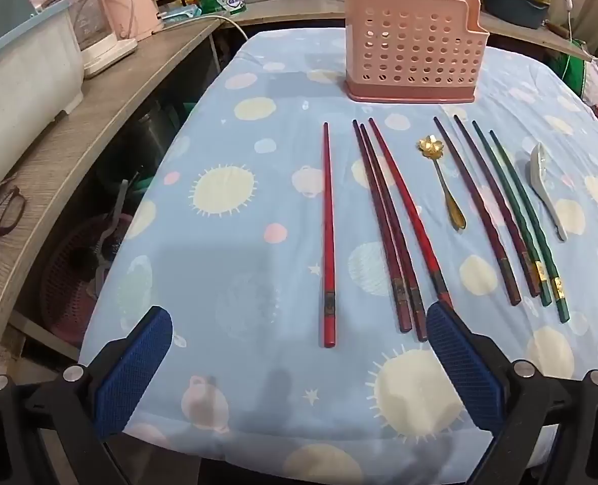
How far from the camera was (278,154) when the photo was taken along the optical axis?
1.013 feet

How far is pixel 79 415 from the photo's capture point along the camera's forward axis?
0.167 ft

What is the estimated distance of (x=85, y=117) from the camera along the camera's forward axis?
1.120 feet

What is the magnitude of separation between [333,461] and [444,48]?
0.417 m

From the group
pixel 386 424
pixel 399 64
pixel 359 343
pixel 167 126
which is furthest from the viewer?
pixel 167 126

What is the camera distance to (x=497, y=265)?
0.217 metres

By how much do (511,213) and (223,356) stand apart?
0.276 metres

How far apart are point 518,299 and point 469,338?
158mm

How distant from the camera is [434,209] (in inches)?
10.03

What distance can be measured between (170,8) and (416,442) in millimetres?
1097

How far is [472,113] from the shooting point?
1.094 ft

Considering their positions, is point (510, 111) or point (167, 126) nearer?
point (510, 111)

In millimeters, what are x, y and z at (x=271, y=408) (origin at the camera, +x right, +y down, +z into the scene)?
(-17, 107, 178)

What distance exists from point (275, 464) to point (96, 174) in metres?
0.669

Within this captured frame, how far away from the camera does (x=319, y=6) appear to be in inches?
24.47

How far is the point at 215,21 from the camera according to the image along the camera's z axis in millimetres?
545

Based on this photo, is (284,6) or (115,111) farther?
(284,6)

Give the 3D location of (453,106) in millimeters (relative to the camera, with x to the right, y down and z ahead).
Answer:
(204, -174, 343)

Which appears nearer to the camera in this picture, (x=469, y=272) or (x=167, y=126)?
(x=469, y=272)

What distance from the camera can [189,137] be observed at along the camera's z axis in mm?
343

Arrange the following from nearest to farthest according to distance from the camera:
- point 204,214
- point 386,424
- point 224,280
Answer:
point 386,424 → point 224,280 → point 204,214

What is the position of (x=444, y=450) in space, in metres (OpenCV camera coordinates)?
(0.091, 0.134, 0.148)

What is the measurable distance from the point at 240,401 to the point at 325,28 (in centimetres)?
65.8
